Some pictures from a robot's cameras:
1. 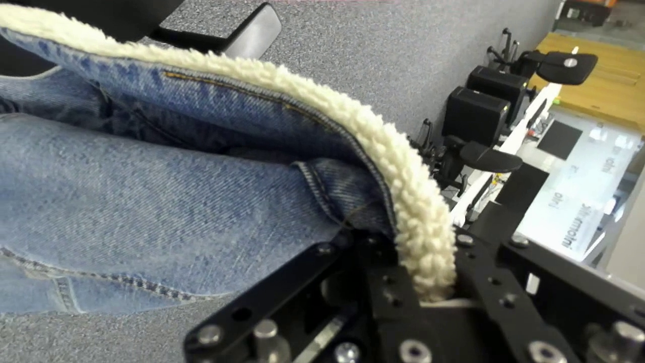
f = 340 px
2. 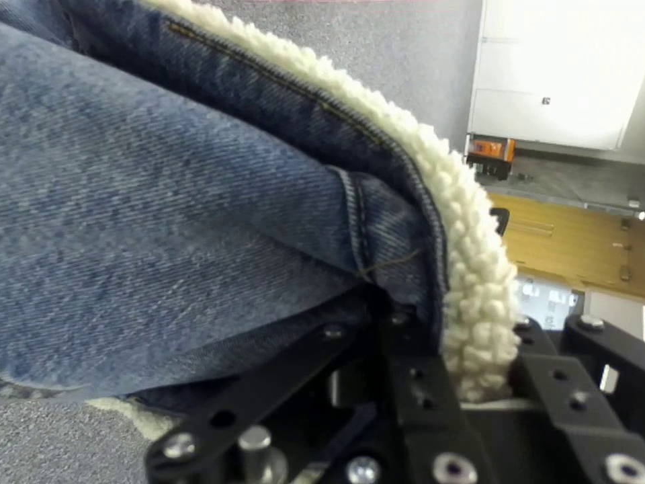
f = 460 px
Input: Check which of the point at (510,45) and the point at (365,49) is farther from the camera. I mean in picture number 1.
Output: It would be the point at (510,45).
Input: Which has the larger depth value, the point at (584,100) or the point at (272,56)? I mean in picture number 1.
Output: the point at (584,100)
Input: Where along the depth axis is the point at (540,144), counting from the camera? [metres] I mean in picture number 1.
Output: Close to 4.02 m.
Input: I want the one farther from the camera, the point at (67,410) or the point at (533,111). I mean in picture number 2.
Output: The farther one is the point at (533,111).
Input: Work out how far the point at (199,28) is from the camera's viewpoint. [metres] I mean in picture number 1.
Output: Looks like 1.41 m.
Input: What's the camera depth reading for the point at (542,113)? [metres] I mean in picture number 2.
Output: Its depth is about 6.26 m.
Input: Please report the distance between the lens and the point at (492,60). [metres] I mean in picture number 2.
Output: It's about 6.20 m away.
